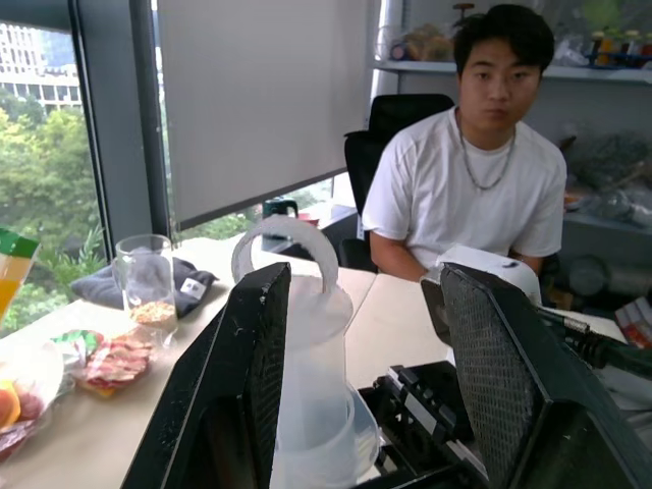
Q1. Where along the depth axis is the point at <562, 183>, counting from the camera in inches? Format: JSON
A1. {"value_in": 37.5}

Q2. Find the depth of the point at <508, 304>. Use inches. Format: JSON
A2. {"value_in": 2.9}

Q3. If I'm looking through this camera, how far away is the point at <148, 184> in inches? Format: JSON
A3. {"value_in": 31.0}

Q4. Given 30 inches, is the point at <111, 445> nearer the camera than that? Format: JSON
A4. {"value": true}

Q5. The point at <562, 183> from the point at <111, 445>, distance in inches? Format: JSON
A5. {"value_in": 40.0}

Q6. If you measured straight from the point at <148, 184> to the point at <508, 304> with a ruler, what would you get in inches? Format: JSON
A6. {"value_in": 32.4}

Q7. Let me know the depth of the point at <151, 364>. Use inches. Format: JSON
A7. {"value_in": 17.1}

